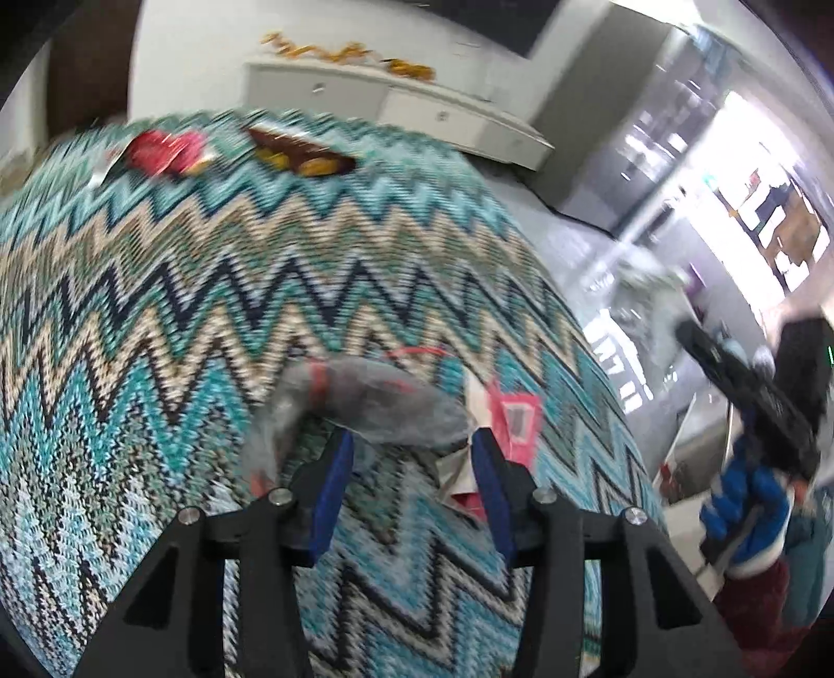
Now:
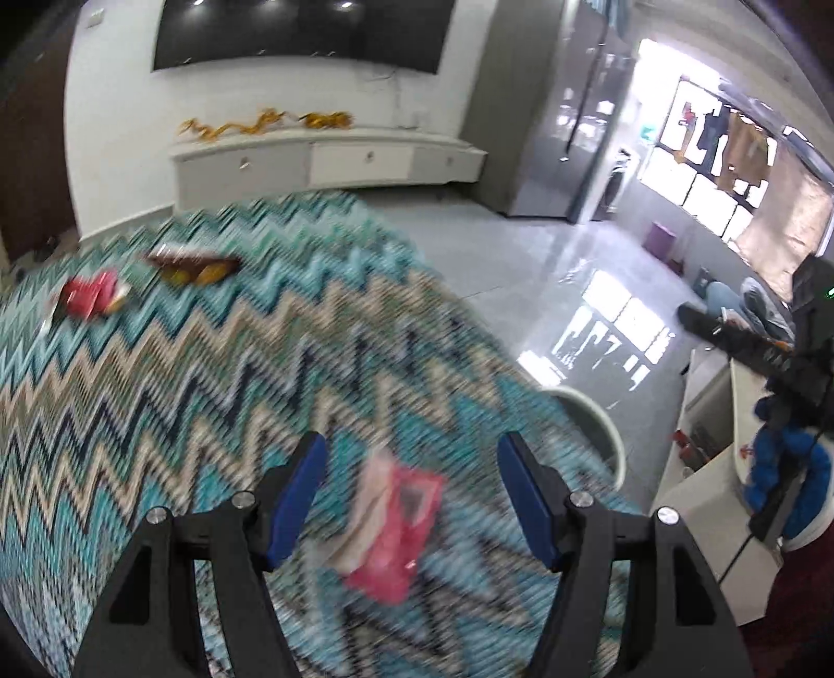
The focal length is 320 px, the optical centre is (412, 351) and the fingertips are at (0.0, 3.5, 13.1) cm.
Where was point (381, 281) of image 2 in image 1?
[485, 228]
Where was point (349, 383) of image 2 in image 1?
[456, 312]
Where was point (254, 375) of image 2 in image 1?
[362, 277]
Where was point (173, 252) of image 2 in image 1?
[283, 132]
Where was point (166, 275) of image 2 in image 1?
[261, 155]
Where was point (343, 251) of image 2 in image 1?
[447, 191]
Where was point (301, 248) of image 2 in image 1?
[406, 173]
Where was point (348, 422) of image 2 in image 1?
[457, 346]
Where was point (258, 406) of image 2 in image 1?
[364, 309]
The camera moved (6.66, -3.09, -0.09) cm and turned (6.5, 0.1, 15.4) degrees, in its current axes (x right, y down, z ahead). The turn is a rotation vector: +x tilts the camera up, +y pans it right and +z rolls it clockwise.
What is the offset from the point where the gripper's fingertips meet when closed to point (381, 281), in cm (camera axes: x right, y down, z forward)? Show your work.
Same point in image 1: (485, 228)
Lens distortion: small
With the camera's turn undone = (485, 228) rotated by (-6.5, -0.1, -15.4) degrees = (452, 254)
Shift in x = 452 − 381 = 71 px
Pixels from centre = 452 − 412 = 40 px
Depth = (focal length × move right − pixels from centre × move ahead) / shift = (320 × 6.66 − 40 × (-0.09)) / 71 = (2131.2 − (-3.6)) / 71 = 2134.8 / 71 = 30.1 cm
Right of the camera ≈ -3.0 cm
Down from the camera ≈ -6.7 cm
From the fingertips = (right, down, depth) − fingertips = (-3.0, -6.7, 30.1) − (0.0, 3.5, 13.1) = (-3.0, -10.2, 17.0) cm
Between the fingers? no
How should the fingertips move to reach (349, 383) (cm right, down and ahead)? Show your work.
Same point in image 1: (456, 312)
Lens distortion: small
With the camera's turn undone = (456, 312) rotated by (-6.5, -0.1, -15.4) degrees = (448, 338)
Shift in x = 448 − 349 = 99 px
Pixels from centre = 448 − 412 = 36 px
Depth = (focal length × move right − pixels from centre × move ahead) / shift = (320 × 6.66 − 36 × (-0.09)) / 99 = (2131.2 − (-3.24)) / 99 = 2134.44 / 99 = 21.6 cm
Right of the camera = (x − centre x) × depth / focal length = (349 − 412) × 21.6 / 320 = -4.3 cm
Down from the camera = (y − centre y) × depth / focal length = (383 − 351) × 21.6 / 320 = 2.2 cm
From the fingertips = (right, down, depth) − fingertips = (-4.3, 2.2, 21.6) − (0.0, 3.5, 13.1) = (-4.3, -1.3, 8.5) cm
Between the fingers? no
